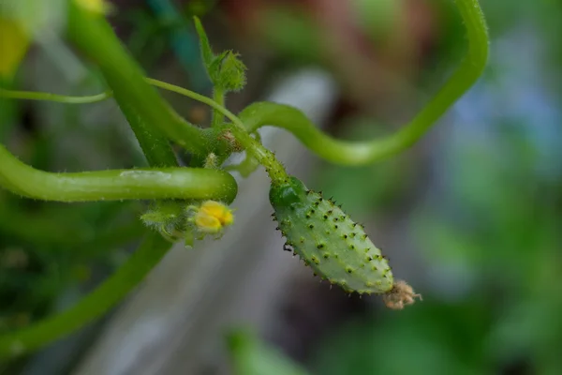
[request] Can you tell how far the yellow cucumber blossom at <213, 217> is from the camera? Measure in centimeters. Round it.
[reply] It's roughly 24 centimeters from the lens.
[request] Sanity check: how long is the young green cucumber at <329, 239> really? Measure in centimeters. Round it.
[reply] Approximately 4 centimeters.
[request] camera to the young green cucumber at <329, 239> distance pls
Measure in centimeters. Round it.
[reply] Maybe 25 centimeters.
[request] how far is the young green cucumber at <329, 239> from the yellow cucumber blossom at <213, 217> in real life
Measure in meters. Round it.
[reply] Best guess: 0.03 meters.
